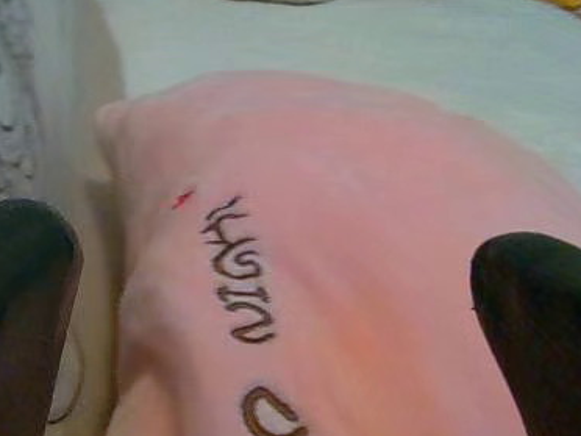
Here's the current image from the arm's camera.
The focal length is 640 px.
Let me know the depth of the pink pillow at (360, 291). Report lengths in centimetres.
18.0
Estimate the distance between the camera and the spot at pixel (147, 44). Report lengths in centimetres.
83.6
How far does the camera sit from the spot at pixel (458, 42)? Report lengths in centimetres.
92.6
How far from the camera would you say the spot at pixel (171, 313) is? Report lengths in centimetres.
17.1
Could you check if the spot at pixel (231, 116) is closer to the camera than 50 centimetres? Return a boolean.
true
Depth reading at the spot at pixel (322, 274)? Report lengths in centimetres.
18.5
